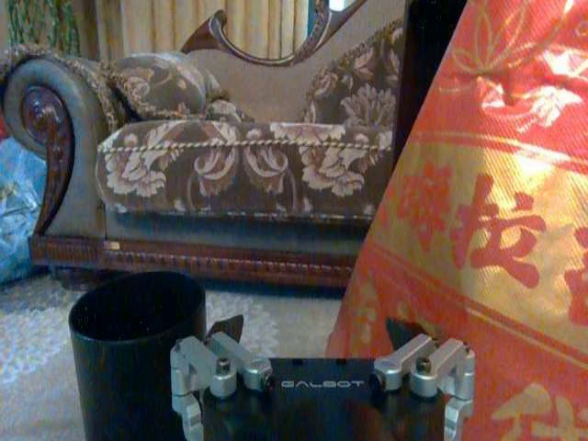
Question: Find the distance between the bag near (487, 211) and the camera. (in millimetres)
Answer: It's roughly 165 mm from the lens.

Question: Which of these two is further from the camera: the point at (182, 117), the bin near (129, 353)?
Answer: That would be the point at (182, 117).

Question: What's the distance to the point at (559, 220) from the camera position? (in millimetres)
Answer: Roughly 154 mm from the viewpoint.

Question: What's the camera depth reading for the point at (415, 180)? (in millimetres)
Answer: Somewhere near 210 mm.

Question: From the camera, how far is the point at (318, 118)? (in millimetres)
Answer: It's about 1451 mm away.

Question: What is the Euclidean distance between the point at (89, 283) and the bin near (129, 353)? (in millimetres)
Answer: Roughly 806 mm.

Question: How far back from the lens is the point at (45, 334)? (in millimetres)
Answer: Approximately 889 mm.

